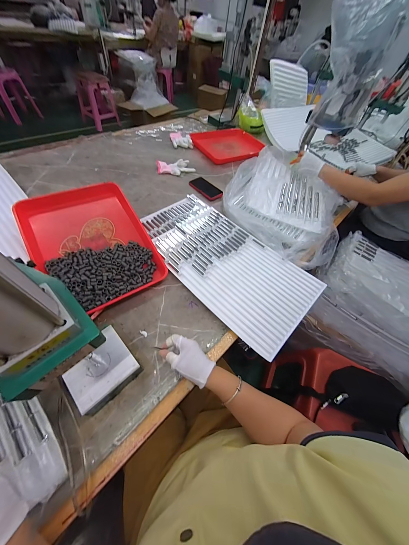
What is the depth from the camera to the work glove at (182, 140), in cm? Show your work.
Edges: (170, 140), (192, 140)
Real size across the line of sight ≈ 12.3 cm
Size in pixels = 192 − 170 = 22 px
Focal length ≈ 190 px
Distance from the camera = focal length × real size ÷ size in pixels = 190 × 12.3 ÷ 22 = 106.2 cm
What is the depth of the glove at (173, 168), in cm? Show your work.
Edges: (157, 171), (194, 168)
Real size across the line of sight ≈ 18.2 cm
Size in pixels = √((194 − 157)² + (171 − 168)²) = 37 px
Distance from the camera = focal length × real size ÷ size in pixels = 190 × 18.2 ÷ 37 = 93.5 cm
